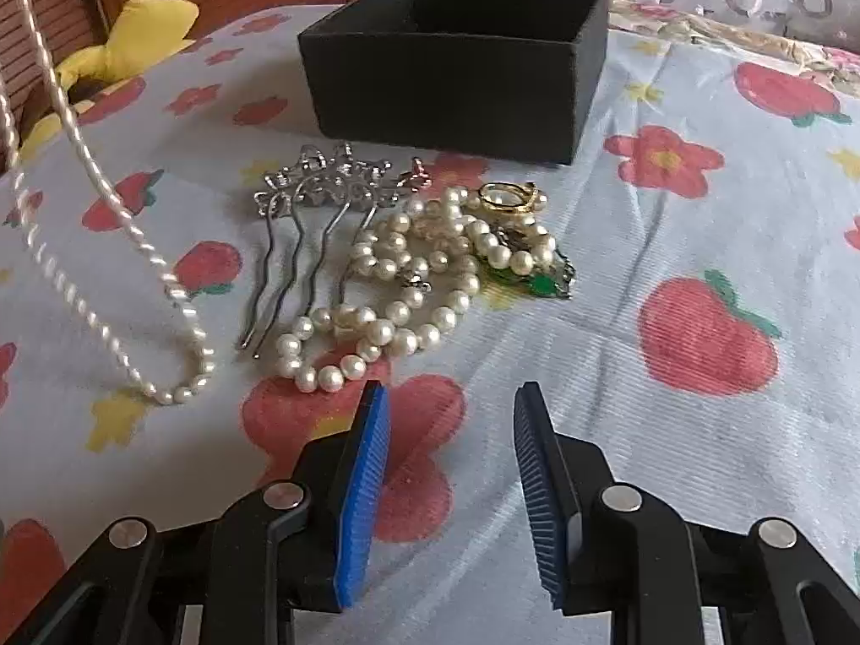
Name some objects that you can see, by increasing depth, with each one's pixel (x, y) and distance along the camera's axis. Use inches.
1. gold ring: [503, 197], 7.8 in
2. silver hair comb: [346, 181], 8.1 in

